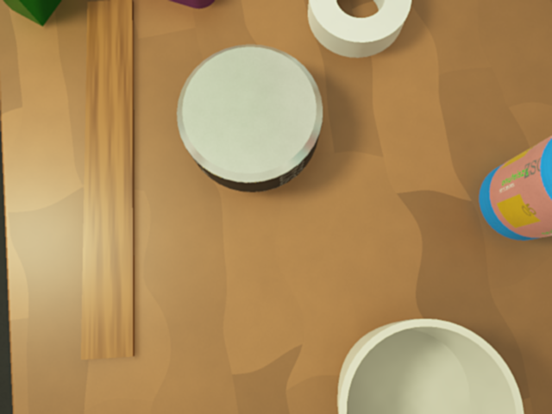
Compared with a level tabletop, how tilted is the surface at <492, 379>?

84°

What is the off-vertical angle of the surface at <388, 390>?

90°

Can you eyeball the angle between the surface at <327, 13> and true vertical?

90°

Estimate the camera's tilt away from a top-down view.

11°

